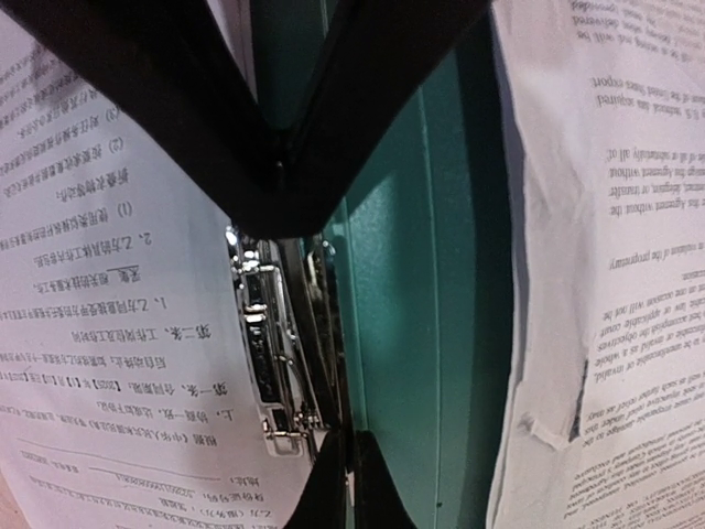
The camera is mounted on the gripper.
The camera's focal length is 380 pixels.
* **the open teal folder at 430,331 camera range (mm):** 94
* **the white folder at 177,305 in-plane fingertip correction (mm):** White folder not visible
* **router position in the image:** Router not visible
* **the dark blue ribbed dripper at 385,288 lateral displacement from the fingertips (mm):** No dark blue ribbed dripper in view
